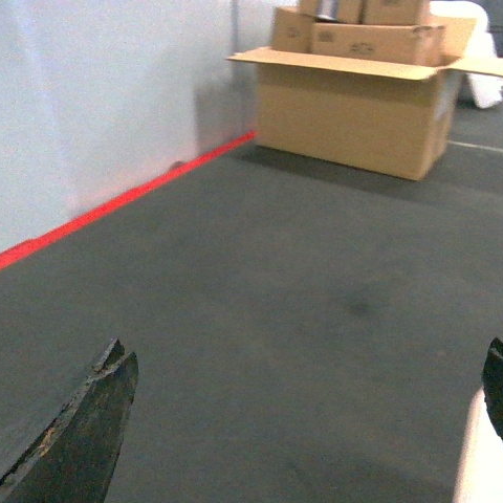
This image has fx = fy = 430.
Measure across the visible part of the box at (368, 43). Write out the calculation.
Real size: about 30.7 cm
Opposite edges: (311, 43), (441, 45)
Size in pixels = sqrt((441 - 311)^2 + (45 - 43)^2) = 130 px
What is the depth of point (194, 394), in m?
0.48
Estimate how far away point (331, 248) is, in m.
0.75
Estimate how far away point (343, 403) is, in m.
0.47
